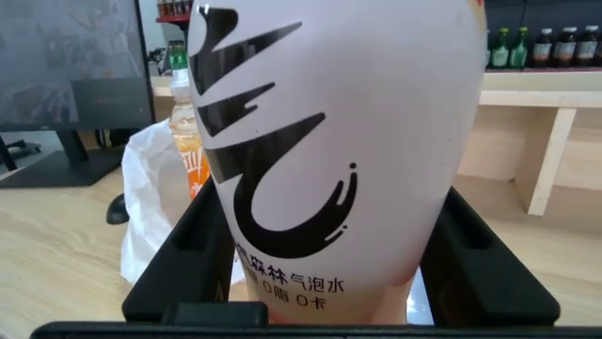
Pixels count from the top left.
Which has more distance from the camera: the spot at pixel <110, 263> or the spot at pixel <583, 47>? -> the spot at pixel <583, 47>
Along the viewing direction, how far away is the spot at pixel <395, 160> (metres)? Roughly is fine. -> 0.06 m
Estimate how far from the lens the spot at pixel <480, 134> is. Give it in metres. Roughly is fine. -> 0.51 m
Could you work out the distance between the spot at pixel <417, 32> and the spot at pixel <110, 263> (metres)? Roughly is fine. -> 0.49 m
